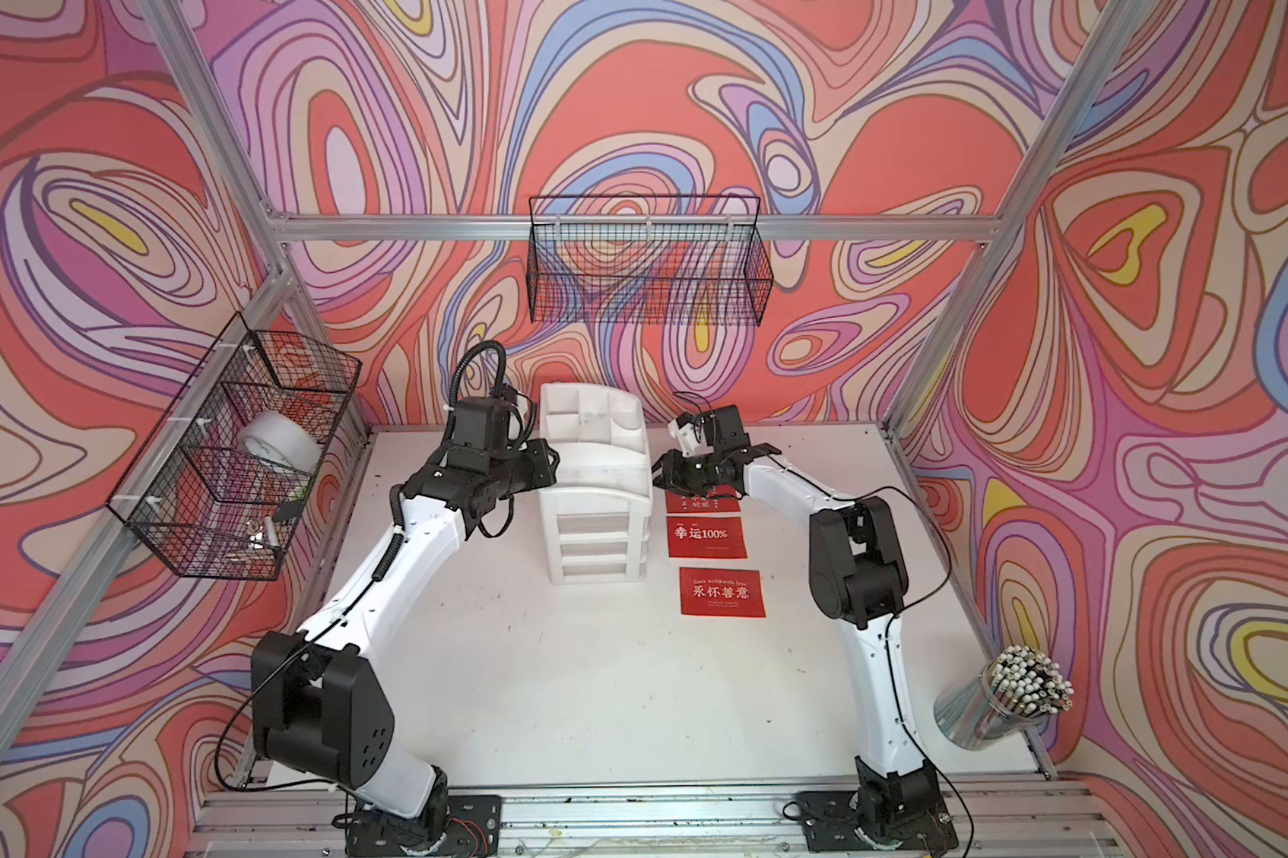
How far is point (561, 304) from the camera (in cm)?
105.4
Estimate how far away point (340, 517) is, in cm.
112.7
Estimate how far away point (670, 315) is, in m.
1.072
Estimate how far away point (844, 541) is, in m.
0.628
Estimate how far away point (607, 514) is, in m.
0.831
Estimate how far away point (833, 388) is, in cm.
120.2
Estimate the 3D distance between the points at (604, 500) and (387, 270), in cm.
58.3
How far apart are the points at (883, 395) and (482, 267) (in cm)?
88.2
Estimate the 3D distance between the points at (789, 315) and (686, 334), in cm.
19.6
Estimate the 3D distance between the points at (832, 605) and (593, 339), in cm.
69.1
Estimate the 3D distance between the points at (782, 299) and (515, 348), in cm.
52.2
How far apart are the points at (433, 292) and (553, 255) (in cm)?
23.5
